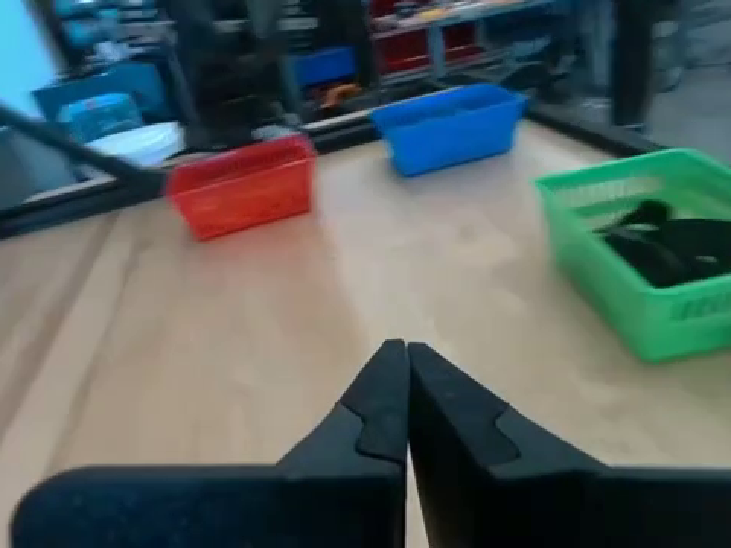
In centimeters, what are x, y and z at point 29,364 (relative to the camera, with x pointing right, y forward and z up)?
(-25.7, 37.3, -6.9)

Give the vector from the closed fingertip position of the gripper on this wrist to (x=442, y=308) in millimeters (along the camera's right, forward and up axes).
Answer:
(42, 229, -4)

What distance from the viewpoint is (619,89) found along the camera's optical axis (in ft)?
7.076

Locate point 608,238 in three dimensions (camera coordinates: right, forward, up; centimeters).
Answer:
(14.8, 29.9, 2.2)

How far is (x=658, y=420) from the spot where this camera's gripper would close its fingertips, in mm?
184

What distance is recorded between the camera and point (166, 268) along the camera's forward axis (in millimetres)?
471

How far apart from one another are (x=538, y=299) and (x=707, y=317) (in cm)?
10.0

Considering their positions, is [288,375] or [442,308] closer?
[288,375]

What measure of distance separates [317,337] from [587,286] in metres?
0.178

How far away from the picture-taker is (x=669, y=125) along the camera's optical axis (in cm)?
261.0

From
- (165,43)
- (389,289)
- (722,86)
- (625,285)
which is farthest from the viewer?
(722,86)

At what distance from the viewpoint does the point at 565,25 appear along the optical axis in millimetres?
3471

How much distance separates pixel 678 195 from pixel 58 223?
2.292ft

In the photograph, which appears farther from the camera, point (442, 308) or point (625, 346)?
point (442, 308)

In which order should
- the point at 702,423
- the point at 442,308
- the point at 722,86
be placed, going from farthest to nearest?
the point at 722,86 > the point at 442,308 > the point at 702,423

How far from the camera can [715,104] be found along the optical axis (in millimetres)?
2728

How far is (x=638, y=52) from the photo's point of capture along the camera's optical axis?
2040 millimetres

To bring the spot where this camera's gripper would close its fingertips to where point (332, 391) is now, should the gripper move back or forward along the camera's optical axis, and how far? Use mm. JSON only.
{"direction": "forward", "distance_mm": 180}

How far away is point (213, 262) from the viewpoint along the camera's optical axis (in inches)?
18.29

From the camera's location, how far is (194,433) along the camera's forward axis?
281 millimetres

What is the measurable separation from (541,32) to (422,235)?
3.746m

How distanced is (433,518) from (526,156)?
0.525 m

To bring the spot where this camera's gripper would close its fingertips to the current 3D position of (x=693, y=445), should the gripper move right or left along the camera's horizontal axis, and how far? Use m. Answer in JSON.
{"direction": "right", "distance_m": 0.136}

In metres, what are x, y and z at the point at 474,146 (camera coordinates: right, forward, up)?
(0.120, 0.544, 0.140)

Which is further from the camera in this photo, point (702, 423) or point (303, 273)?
point (303, 273)

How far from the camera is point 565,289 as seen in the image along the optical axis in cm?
32.9

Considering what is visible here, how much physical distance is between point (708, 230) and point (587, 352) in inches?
4.06
